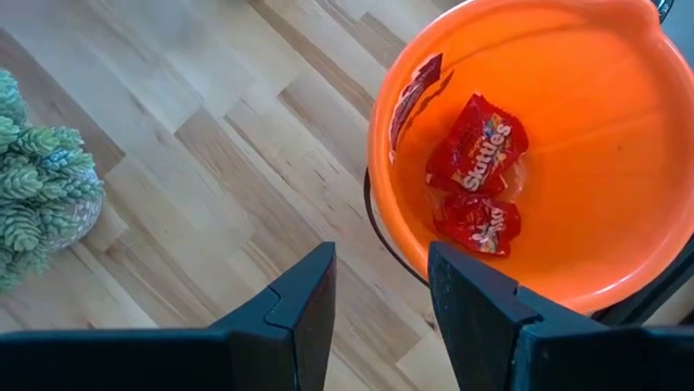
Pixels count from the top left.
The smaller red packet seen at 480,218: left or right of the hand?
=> Right, that's it.
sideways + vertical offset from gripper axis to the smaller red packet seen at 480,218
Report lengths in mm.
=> In gripper coordinates, pointing the fingers straight at the smaller red packet seen at 480,218 calls for a shift of 89 millimetres to the right and 59 millimetres down.
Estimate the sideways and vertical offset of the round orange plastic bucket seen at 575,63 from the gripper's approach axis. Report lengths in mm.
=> The gripper should go 119 millimetres to the right and 56 millimetres up.
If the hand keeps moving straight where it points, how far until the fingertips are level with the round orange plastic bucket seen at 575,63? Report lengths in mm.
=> Something like 123 millimetres.
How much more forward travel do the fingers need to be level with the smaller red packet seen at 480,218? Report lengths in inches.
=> It's 6.2 inches.
